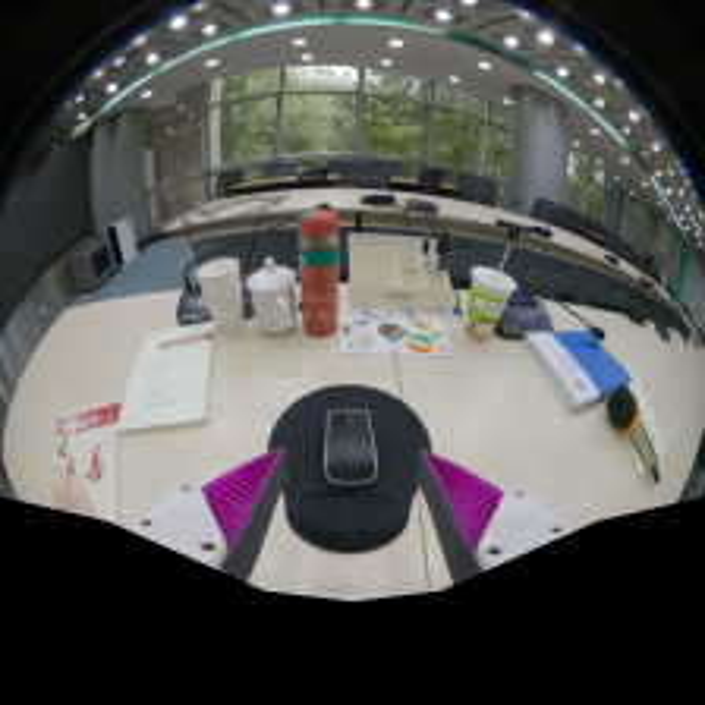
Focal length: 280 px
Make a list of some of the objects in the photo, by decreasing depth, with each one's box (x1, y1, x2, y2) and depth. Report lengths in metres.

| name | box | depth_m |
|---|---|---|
| beige desk organizer | [349, 233, 453, 312] | 0.587 |
| colorful sticker sheet | [340, 308, 453, 356] | 0.535 |
| white lidded mug | [249, 258, 296, 334] | 0.438 |
| white paper cup | [463, 268, 516, 340] | 0.433 |
| white lidded mug | [195, 258, 245, 340] | 0.416 |
| red and white booklet | [120, 321, 214, 431] | 0.389 |
| red thermos bottle | [299, 211, 340, 337] | 0.387 |
| black mouse pad | [268, 387, 431, 554] | 0.252 |

